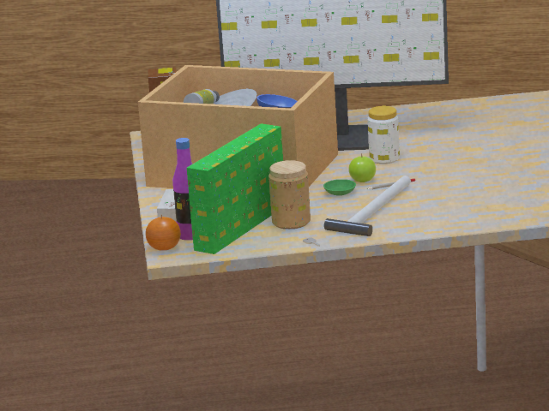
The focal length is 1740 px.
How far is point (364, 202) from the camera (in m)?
4.093
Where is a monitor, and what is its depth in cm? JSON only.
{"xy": [340, 44], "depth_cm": 441.1}
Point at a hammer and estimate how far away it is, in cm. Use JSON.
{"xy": [366, 211], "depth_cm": 397.9}
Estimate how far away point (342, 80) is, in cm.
444.6
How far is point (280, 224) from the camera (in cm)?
396.8
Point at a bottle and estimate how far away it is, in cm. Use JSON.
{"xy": [202, 97], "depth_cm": 425.6}
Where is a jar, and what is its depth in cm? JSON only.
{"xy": [383, 134], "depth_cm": 428.9}
